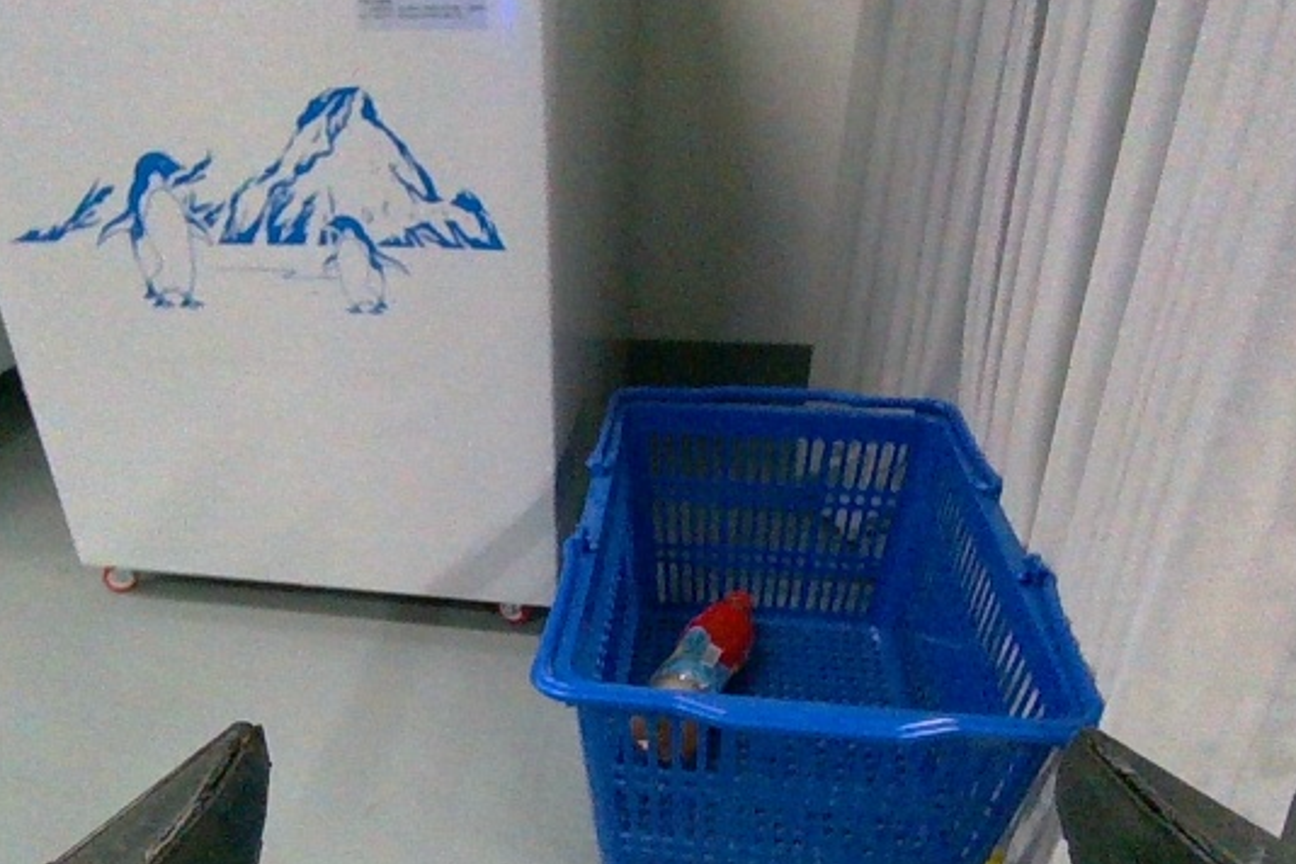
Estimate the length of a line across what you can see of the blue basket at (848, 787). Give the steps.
Real span ≈ 32.6 cm
Opposite edges: (546, 625), (1094, 686)
Span in pixels = √((1094 - 546)² + (686 - 625)²) = 551 px
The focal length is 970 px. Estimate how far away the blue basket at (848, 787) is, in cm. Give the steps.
Distance = focal length × real span / span in pixels = 970 × 32.6 / 551 = 57.4 cm
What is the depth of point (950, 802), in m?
0.610
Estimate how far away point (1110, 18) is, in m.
0.525
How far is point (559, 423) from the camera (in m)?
0.879
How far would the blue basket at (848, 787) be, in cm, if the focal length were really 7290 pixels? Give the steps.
Distance = focal length × real span / span in pixels = 7290 × 32.6 / 551 = 431.3 cm
